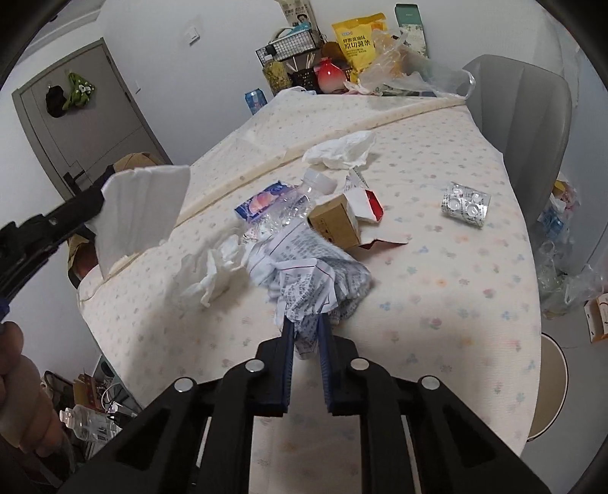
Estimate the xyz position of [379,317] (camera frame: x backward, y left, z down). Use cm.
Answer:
(-14.9, -5.0, 3.9)

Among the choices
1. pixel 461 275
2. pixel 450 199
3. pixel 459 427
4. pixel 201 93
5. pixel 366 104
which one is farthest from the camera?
pixel 201 93

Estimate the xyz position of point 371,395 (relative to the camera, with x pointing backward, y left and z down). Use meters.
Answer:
(-0.060, -0.020, 0.041)

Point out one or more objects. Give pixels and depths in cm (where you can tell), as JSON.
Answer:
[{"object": "blue packet", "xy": [258, 200], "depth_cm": 26.5}, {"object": "brown carton", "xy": [336, 224], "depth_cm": 15.0}, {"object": "white tissue", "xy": [215, 272], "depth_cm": 18.5}, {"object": "crushed clear bottle", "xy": [289, 209]}, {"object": "crumpled printed paper", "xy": [312, 277], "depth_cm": 12.3}, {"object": "grey chair", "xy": [524, 114]}]

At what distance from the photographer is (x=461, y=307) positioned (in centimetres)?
13.0

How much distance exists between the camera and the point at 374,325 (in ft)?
0.478

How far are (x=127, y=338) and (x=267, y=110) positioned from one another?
589mm

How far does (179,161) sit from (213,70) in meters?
0.878

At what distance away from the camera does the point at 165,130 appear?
1345 mm

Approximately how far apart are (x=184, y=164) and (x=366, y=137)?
1804mm

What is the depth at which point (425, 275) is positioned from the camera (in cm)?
15.5

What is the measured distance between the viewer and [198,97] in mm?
1063

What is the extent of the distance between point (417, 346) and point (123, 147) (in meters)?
2.027

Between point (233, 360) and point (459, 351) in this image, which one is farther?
point (233, 360)

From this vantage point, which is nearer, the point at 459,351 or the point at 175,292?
the point at 459,351

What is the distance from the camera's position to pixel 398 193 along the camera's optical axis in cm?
22.1

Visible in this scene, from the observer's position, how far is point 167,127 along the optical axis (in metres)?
1.316

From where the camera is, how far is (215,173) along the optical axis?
0.444m
